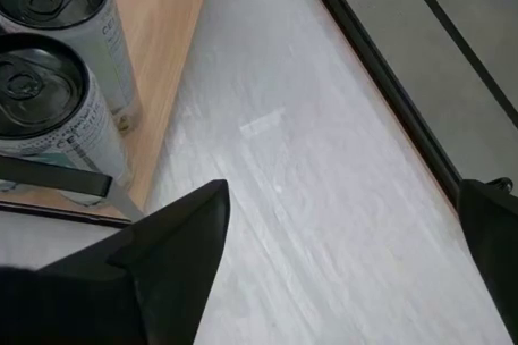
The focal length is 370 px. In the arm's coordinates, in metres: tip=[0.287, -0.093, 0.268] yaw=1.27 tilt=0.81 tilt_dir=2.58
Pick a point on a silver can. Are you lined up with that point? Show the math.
Silver can: at (30, 108)
Spot straight below the gripper: (249, 272)
Gap right in the image ≈ -0.124 m
Gap up in the image ≈ 0.053 m
Image right, in the arm's axes = (cos(yaw), sin(yaw)) = (cos(1.27), sin(1.27)) = (0.296, 0.955)
Image up, in the arm's axes = (-sin(yaw), cos(yaw)) = (-0.955, 0.296)
Move = gap right * image right + gap up * image up = -0.124 * (0.296, 0.955) + 0.053 * (-0.955, 0.296) = (-0.087, -0.103) m
Goal = tip + move = (0.287, -0.093) + (-0.087, -0.103) = (0.200, -0.196) m
Distance to move = sqrt((-0.087)^2 + (-0.103)^2) = 0.135 m
Lined up (within 0.02 m)? 0.135 >= 0.02, so no
